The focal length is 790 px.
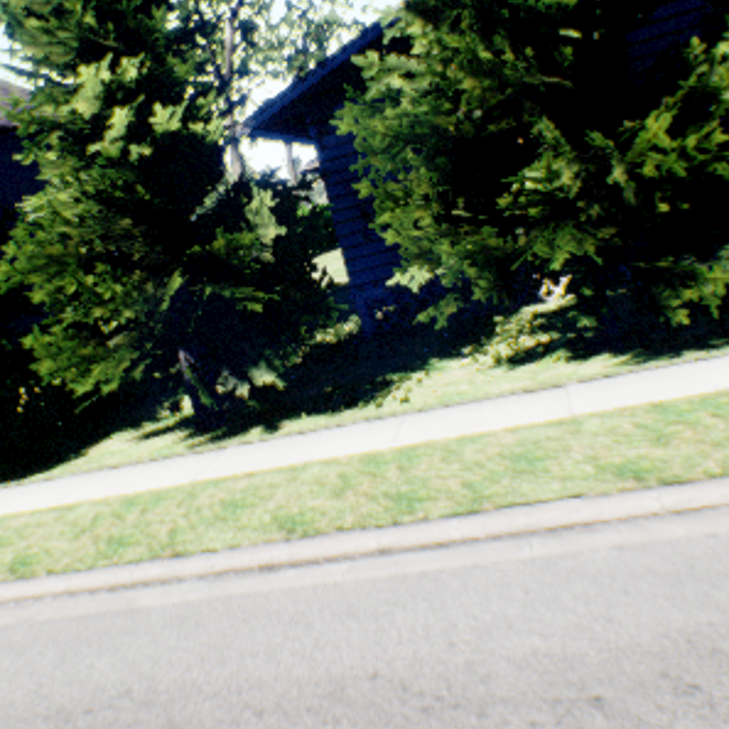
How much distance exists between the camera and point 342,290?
19.2 meters

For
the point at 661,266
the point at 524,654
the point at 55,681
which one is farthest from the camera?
the point at 661,266

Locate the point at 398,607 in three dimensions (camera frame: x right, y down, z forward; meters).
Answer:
(0.19, 1.45, 5.25)

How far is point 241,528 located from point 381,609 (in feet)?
6.57

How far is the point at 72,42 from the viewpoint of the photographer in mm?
9511

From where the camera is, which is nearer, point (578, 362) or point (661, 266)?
point (661, 266)

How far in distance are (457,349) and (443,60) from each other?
4740 mm

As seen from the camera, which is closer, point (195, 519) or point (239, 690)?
point (239, 690)

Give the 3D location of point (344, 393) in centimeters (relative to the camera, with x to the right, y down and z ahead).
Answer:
(-31, 32, 1131)

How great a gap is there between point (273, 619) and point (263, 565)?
0.87 m

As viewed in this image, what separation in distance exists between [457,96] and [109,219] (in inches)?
184

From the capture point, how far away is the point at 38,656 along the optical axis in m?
5.78

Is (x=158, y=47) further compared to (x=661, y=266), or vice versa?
(x=158, y=47)

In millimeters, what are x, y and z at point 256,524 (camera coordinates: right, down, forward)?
(-941, 1284, 6938)

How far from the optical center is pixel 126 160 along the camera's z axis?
10.4 metres

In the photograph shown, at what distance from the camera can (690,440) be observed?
6.42 metres

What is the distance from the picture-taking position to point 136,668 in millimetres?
5278

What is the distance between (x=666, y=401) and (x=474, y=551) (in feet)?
9.06

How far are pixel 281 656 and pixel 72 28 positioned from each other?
26.1 feet

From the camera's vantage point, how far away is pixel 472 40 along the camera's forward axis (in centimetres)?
792

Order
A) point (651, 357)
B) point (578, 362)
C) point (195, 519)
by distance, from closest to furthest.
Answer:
point (195, 519), point (651, 357), point (578, 362)

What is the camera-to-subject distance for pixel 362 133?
370 inches

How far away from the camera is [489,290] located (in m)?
9.02
